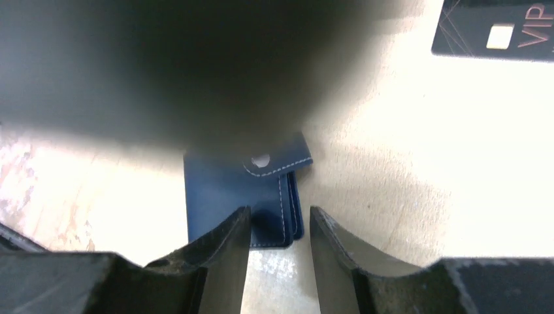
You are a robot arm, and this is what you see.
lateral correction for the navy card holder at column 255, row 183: Left
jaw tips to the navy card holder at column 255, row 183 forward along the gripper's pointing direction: 0.7 inches
